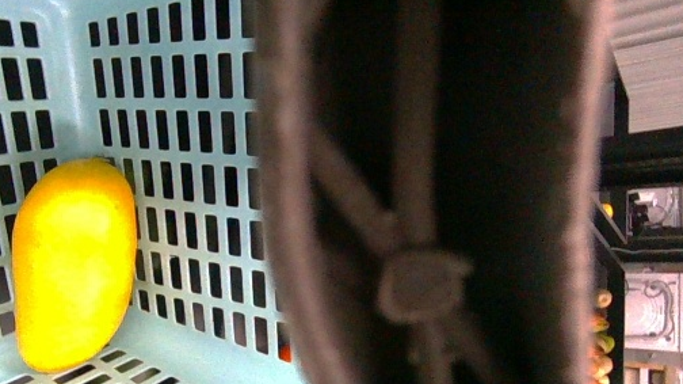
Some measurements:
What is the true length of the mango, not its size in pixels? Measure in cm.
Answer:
11.7 centimetres
